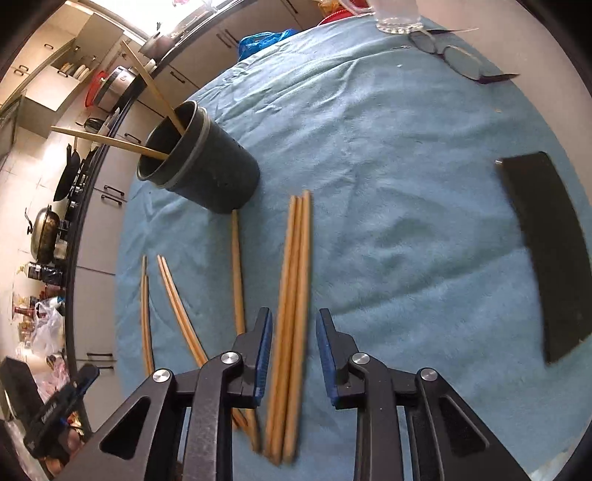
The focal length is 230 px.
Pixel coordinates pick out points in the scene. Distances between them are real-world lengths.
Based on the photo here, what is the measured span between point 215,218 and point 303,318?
14.7 cm

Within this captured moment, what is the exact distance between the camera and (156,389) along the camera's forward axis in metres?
0.057

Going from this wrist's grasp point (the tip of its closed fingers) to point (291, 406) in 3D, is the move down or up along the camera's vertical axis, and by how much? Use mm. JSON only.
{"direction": "down", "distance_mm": 80}

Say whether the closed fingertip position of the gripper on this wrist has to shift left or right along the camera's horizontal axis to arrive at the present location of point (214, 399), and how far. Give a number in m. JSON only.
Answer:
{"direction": "left", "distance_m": 0.025}

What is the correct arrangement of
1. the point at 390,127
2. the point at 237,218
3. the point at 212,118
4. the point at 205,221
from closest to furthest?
the point at 390,127 < the point at 237,218 < the point at 205,221 < the point at 212,118

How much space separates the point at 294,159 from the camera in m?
0.207

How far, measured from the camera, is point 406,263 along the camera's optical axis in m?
0.142

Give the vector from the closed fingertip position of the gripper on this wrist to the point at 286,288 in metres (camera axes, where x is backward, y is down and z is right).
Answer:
(-0.046, -0.011, -0.006)

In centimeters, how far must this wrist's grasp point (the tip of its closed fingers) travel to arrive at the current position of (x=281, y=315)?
4.4

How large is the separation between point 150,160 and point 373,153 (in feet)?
0.672

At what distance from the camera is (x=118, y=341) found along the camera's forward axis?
30.7 cm

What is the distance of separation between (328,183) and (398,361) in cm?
14.8

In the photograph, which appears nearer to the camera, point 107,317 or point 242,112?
point 242,112

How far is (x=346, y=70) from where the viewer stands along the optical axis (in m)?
0.203

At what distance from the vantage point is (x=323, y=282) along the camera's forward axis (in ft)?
0.549

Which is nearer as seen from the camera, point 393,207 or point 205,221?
point 393,207

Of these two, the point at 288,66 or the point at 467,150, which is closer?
the point at 467,150

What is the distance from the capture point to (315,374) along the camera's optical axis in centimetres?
15.2

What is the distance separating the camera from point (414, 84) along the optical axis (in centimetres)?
16.2

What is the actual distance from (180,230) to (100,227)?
0.890 metres

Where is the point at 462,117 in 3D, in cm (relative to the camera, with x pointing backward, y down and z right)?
(-13.4, -12.6, 15.6)

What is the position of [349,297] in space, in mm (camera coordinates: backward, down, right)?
(-156, 29, 41)

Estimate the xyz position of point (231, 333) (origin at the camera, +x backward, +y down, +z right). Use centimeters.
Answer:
(-19.6, 7.2, -5.6)

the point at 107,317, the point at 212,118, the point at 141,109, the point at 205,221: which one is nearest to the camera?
the point at 205,221

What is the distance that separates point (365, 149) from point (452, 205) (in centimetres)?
8.7

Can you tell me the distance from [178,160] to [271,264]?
4.50 inches

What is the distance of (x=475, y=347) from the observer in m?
0.104
